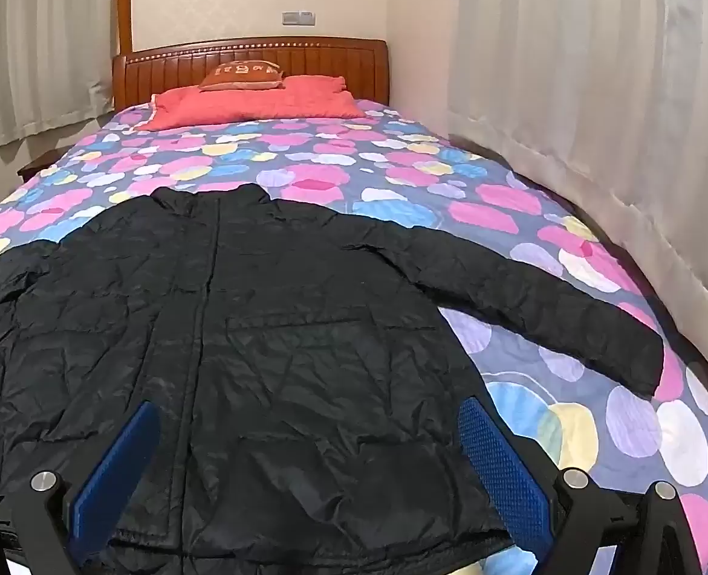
In this image, the depth of point (239,411) is roughly 25.7 cm.
For point (309,403) versus point (514,32), the deeper object is point (514,32).
From the camera, point (355,238) is more distant than point (249,365) by 19.4 cm.
